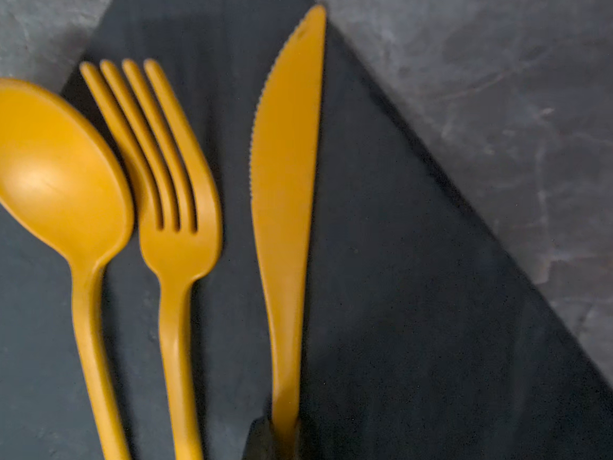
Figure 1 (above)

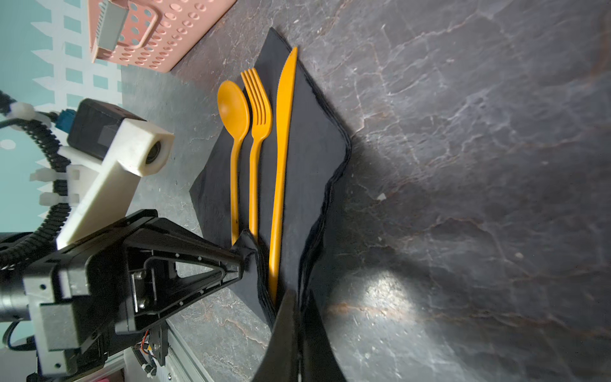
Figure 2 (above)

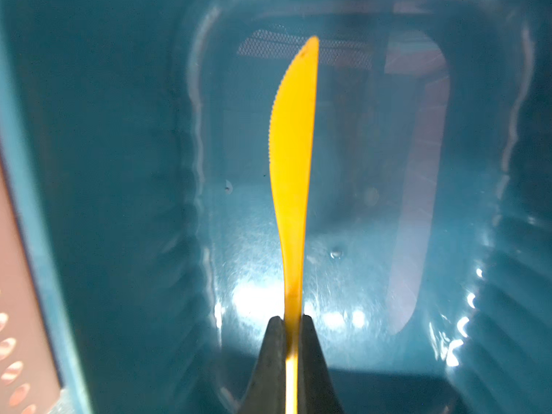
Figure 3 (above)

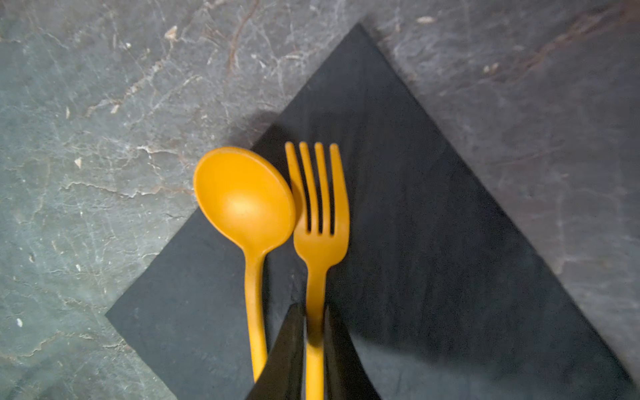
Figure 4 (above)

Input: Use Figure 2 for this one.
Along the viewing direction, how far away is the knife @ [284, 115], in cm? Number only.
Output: 15.2
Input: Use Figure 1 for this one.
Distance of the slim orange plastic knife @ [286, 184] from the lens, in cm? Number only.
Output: 7.8
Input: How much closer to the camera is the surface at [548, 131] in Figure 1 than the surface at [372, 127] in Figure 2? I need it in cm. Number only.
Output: 4.5
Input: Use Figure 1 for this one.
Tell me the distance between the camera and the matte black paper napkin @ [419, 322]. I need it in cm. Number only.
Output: 8.3
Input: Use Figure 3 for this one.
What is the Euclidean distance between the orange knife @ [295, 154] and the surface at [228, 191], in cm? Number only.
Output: 5.1
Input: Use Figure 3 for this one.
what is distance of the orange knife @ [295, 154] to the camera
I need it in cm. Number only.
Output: 7.8
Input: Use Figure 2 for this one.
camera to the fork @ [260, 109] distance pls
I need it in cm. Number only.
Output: 16.7
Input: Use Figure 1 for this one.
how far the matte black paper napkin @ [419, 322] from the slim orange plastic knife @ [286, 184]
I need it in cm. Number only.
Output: 4.2
